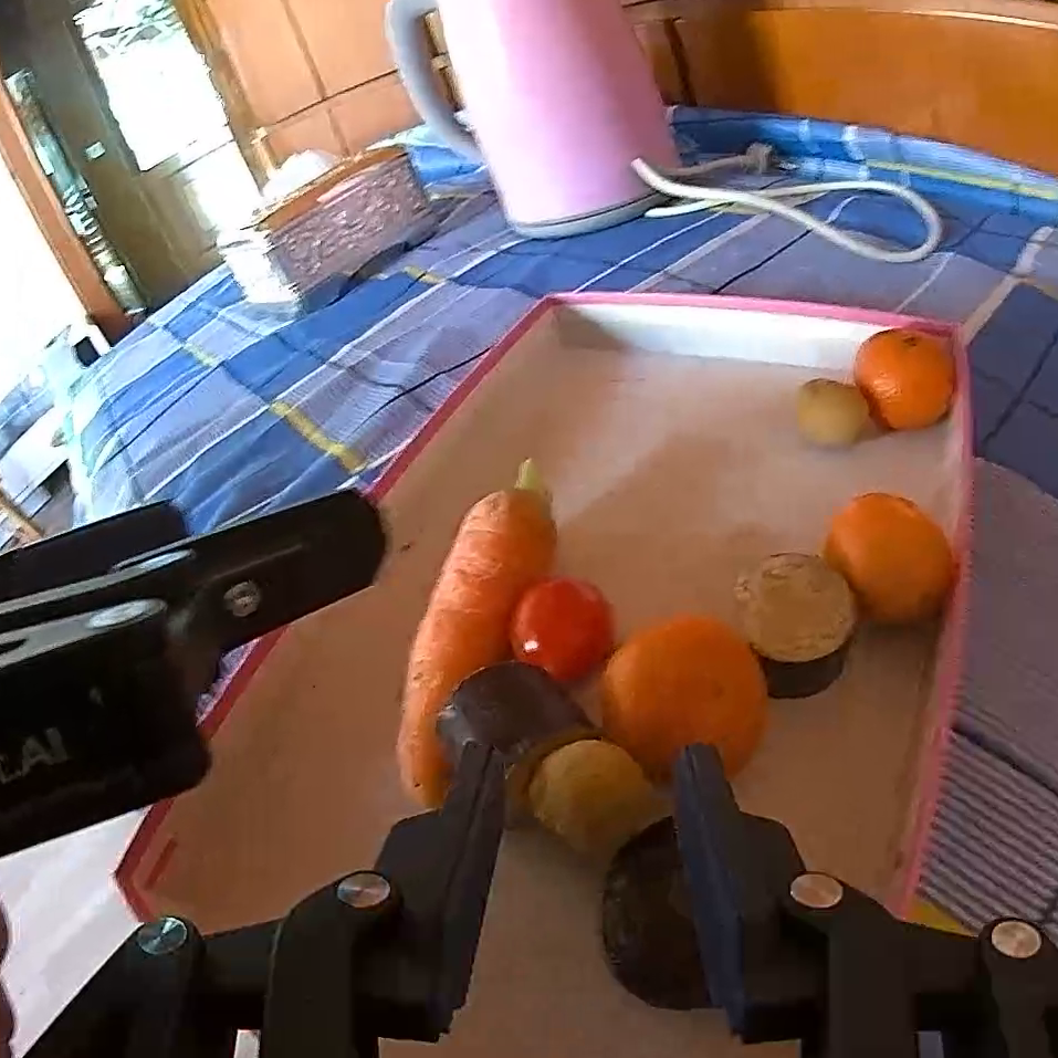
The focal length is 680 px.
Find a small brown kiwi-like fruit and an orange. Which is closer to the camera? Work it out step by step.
Small brown kiwi-like fruit: pixel (833, 408), depth ~ 22.2 cm
Orange: pixel (685, 683), depth ~ 14.9 cm
Comparison: 14.9 < 22.2
Answer: orange
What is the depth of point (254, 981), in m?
0.063
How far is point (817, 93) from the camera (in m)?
0.417
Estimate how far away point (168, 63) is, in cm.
237.7
